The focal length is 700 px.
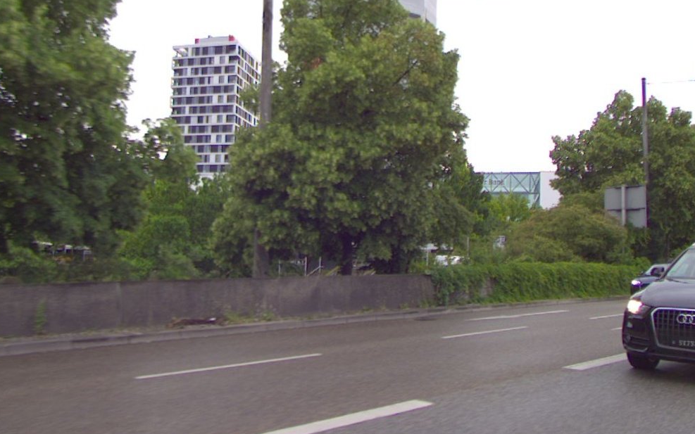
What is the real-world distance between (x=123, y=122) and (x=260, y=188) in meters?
4.94

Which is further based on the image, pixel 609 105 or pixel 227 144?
pixel 609 105

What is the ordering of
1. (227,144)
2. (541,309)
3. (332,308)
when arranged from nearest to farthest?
(332,308)
(227,144)
(541,309)

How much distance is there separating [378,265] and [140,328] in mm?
10266

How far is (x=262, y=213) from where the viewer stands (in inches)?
636

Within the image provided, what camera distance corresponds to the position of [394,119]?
17155mm

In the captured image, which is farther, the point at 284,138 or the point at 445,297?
the point at 445,297

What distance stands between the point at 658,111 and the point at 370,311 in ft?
109

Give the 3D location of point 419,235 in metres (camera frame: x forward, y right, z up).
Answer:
(19.70, 1.93, -0.49)

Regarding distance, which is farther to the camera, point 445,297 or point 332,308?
point 445,297

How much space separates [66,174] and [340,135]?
260 inches

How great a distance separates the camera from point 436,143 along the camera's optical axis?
17450 millimetres

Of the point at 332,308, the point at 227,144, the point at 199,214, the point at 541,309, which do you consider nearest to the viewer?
the point at 332,308

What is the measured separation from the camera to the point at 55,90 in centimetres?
1161

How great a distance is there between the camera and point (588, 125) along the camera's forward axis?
44.3 m

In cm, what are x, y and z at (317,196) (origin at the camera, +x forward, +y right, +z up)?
(1586, -71, 44)

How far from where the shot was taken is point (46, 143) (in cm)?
1069

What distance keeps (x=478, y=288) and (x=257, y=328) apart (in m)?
8.98

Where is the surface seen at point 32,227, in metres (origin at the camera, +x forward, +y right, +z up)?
(11.88, -5.59, -0.17)

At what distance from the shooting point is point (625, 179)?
35.2m

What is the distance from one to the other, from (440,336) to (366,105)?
331 inches

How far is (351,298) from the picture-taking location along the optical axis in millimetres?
16475

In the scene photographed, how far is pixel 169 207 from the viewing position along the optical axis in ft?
191
